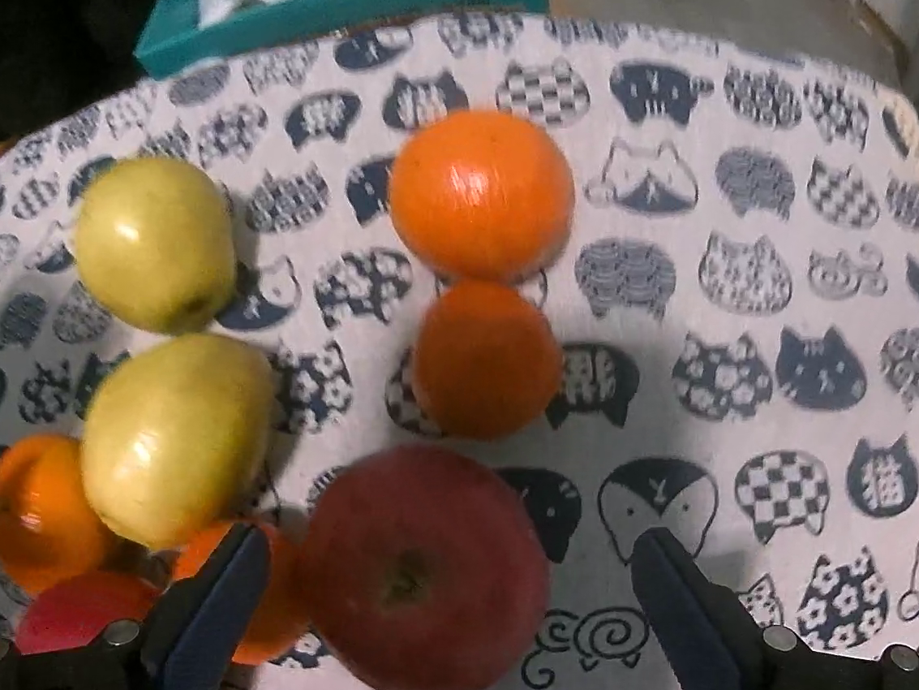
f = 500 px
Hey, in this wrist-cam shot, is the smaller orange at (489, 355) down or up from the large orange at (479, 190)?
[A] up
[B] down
[B]
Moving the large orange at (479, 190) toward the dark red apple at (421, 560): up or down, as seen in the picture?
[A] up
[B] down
[B]
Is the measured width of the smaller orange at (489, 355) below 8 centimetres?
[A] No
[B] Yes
[B]
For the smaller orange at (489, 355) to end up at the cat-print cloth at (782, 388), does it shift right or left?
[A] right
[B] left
[A]
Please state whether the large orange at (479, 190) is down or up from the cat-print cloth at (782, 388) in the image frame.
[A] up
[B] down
[A]
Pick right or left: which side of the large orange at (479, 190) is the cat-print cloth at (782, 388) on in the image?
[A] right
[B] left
[A]
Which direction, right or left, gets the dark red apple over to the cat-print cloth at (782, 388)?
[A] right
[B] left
[A]
